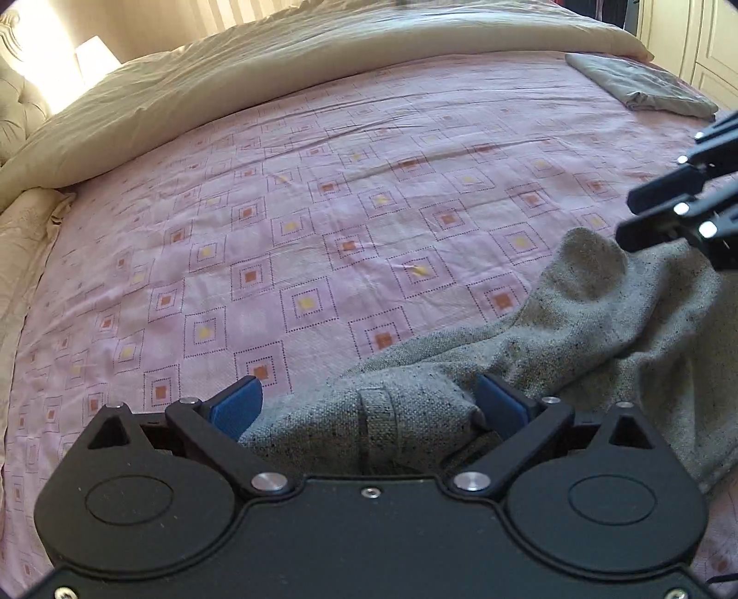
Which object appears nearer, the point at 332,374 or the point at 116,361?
the point at 332,374

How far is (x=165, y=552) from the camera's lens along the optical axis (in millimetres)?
36

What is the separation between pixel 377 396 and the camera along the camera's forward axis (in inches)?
4.68

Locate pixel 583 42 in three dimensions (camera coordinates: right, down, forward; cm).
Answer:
(52.5, -64.4, 54.3)

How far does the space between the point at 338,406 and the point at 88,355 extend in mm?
287

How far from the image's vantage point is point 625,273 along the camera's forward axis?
165 mm

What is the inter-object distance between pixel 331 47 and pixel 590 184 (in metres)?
0.508

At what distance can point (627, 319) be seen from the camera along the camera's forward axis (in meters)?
0.144

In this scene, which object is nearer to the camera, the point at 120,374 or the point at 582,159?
the point at 120,374

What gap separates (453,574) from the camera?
38mm

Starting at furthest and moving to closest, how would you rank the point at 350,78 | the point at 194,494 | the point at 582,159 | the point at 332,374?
the point at 350,78
the point at 582,159
the point at 332,374
the point at 194,494

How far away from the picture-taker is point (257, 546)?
43mm

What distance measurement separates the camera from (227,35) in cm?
78.4

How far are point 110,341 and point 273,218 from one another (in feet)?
0.632

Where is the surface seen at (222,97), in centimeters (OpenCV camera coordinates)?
(-26.6, -36.3, 49.1)

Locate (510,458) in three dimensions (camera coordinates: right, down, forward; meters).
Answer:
(0.030, 0.034, 0.065)

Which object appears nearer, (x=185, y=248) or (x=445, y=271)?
(x=445, y=271)

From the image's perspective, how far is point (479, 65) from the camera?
49.9cm

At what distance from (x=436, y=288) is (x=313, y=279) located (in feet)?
0.292

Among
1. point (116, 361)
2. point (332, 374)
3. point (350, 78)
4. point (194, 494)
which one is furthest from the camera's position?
point (350, 78)

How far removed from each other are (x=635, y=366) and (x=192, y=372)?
270 mm

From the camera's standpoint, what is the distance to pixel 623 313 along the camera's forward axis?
14.7 cm

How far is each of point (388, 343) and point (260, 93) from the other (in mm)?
536
